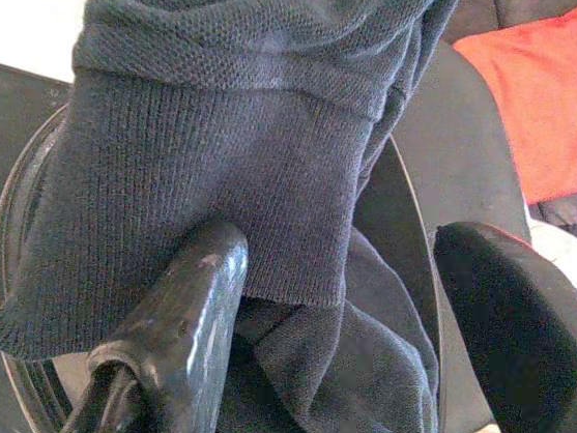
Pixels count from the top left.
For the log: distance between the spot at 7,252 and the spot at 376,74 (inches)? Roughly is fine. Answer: 5 inches.
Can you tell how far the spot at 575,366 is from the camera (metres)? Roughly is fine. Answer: 0.06 metres.
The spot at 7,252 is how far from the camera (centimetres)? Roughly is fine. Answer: 15 centimetres.
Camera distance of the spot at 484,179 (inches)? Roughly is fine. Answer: 16 inches.
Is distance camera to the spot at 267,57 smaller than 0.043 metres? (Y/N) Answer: N.
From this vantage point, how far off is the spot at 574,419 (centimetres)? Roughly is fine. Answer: 6 centimetres.
